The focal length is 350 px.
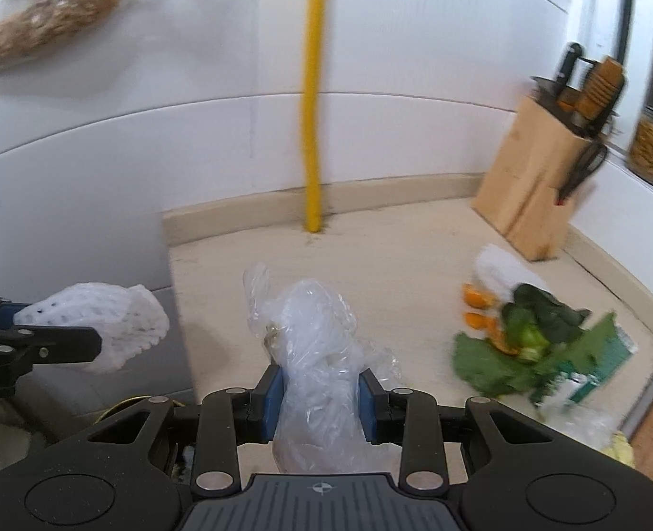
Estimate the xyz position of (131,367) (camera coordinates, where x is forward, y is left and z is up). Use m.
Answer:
(0.513, 0.326, -0.164)

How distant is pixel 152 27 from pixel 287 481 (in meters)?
0.40

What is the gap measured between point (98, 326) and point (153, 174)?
0.27 metres

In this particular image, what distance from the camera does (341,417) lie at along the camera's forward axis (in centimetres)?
12.1

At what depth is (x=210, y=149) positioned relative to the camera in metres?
0.39

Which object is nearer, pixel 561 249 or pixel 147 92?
pixel 147 92

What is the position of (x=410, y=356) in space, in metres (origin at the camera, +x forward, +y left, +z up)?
(0.307, -0.076, -0.081)

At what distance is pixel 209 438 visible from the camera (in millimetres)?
67

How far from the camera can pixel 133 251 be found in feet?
1.35

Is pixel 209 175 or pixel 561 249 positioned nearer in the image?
pixel 209 175

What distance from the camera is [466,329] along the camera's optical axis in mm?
339

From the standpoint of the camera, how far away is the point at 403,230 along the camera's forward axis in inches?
18.89

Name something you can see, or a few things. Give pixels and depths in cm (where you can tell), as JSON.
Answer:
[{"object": "crumpled clear plastic bag", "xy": [317, 351]}, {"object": "wooden knife block", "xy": [537, 181], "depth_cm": 41.4}, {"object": "green-and-white packet", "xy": [594, 371], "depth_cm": 22.8}, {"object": "yellow pipe", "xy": [312, 113], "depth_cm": 39.6}, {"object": "beige counter", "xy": [418, 267], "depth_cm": 41.7}]

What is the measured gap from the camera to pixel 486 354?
0.921 ft

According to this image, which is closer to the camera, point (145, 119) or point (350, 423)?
point (350, 423)

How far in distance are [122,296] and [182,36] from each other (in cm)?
28.6

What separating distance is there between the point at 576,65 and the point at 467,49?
168mm

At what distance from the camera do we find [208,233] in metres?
0.43
